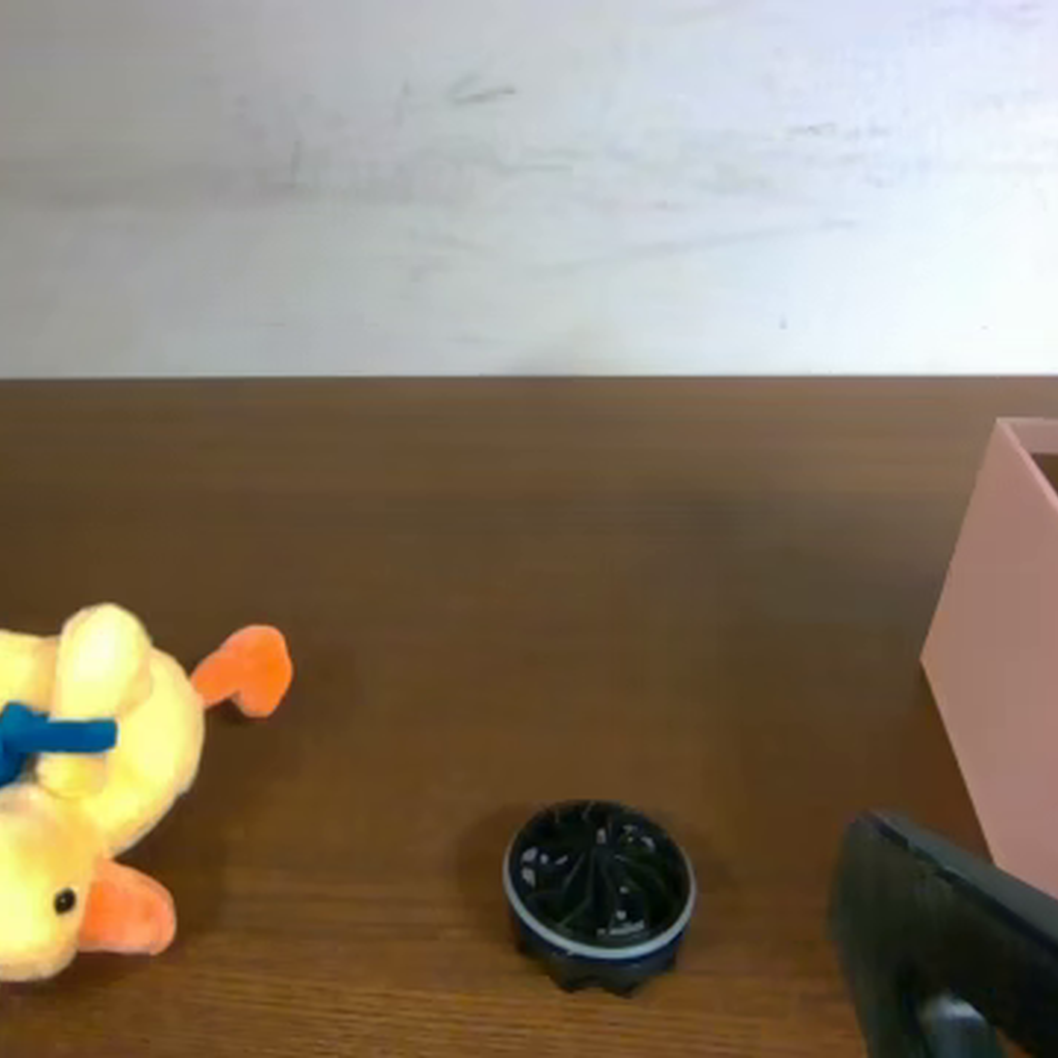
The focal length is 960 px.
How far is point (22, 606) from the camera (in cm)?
43.1
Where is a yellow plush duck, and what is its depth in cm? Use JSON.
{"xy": [86, 700], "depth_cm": 27.6}
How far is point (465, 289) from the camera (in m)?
0.597
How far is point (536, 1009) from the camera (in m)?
0.256
